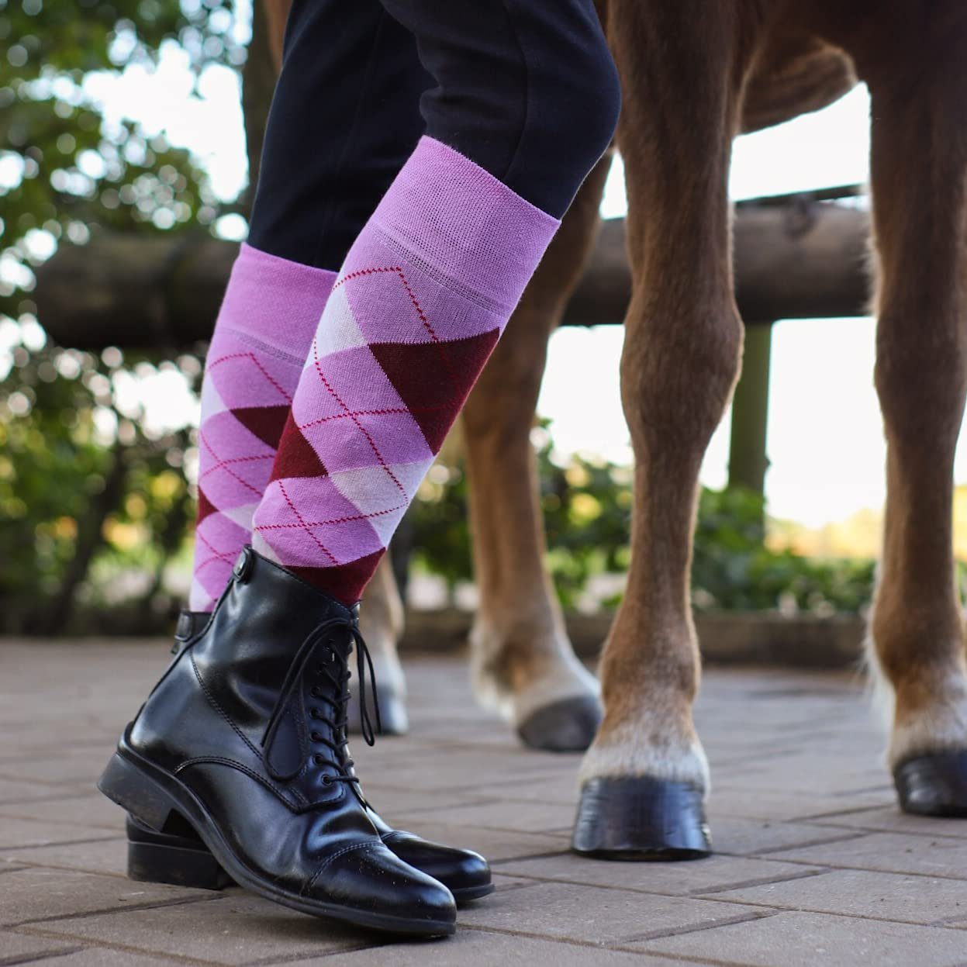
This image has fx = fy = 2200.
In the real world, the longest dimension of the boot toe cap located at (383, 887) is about 0.10m.
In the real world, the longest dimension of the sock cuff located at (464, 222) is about 0.12m.
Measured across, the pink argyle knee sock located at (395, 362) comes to 0.11m.
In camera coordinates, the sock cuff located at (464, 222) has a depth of 1.53m.
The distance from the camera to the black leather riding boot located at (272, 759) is 1.57m.
